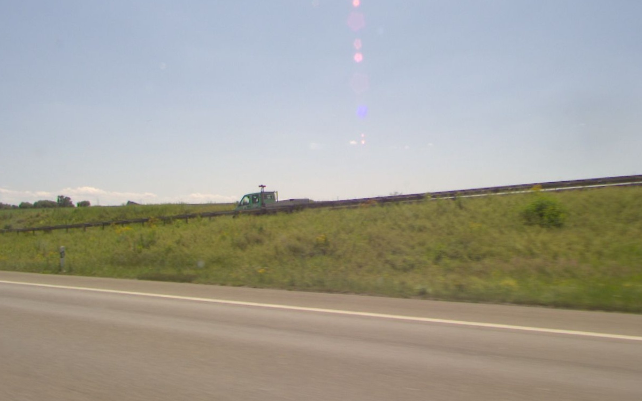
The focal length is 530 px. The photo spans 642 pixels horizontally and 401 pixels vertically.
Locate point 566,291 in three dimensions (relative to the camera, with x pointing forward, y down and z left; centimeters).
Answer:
(1142, 198, -557)

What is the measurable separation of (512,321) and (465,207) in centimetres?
1519

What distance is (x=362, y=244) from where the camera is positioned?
891 inches

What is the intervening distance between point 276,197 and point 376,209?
1309 centimetres

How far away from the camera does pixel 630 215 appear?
18.7 metres

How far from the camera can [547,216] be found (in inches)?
790

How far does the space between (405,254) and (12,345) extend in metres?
15.2

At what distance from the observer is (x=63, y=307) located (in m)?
11.5

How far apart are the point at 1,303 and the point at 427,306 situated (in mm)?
9395

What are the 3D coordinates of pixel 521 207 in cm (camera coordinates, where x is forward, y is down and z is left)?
(2132, 29, -836)

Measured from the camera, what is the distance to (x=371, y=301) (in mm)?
12043

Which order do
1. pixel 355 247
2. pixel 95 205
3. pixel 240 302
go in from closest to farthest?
pixel 240 302 → pixel 355 247 → pixel 95 205

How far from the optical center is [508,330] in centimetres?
820

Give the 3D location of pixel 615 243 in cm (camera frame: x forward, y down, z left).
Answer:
(1699, 137, -997)

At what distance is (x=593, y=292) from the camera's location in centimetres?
1096

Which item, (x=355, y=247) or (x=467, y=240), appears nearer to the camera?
(x=467, y=240)

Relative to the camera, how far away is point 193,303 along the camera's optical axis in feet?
39.9

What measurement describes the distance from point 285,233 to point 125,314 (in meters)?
15.8

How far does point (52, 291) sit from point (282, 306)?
23.9 feet

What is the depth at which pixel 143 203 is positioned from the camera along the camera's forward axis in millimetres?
60226

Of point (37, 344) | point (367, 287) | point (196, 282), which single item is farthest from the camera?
point (196, 282)

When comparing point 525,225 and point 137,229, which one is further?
point 137,229

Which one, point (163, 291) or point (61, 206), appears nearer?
point (163, 291)
